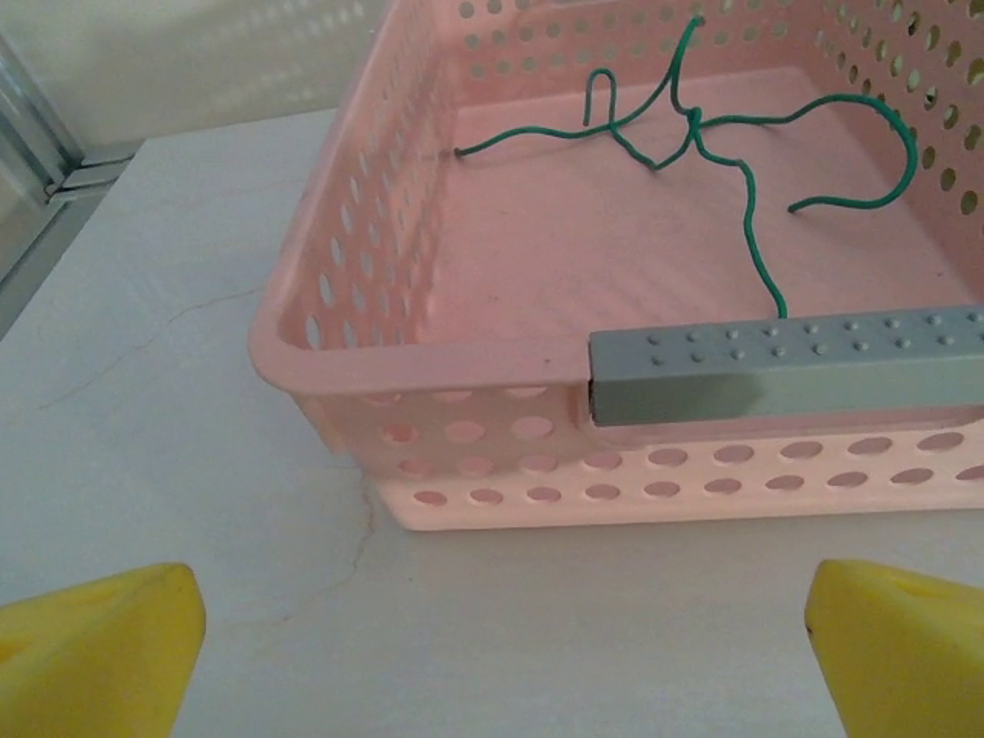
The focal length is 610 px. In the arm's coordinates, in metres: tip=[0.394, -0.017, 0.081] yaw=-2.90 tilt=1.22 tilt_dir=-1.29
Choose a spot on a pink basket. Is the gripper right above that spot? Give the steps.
Pink basket: pixel (431, 360)
Where the gripper would land: (537, 713)
Error right in the picture ≈ -0.010 m
Error up in the picture ≈ 0.035 m
Picture right, in the arm's axes = (cos(yaw), sin(yaw)) = (cos(-2.90), sin(-2.90)) = (-0.971, -0.239)
Picture up, in the arm's axes = (-sin(yaw), cos(yaw)) = (0.239, -0.971)
Move = error right · picture right + error up · picture up = -0.010 · (-0.971, -0.239) + 0.035 · (0.239, -0.971) = (0.018, -0.032) m
Target = tip + move = (0.394, -0.017) + (0.018, -0.032) = (0.412, -0.049) m
Length of the move = √(0.018² + (-0.032)²) = 0.037 m
Lined up (within 0.02 m)? 0.037 ≥ 0.02, so no
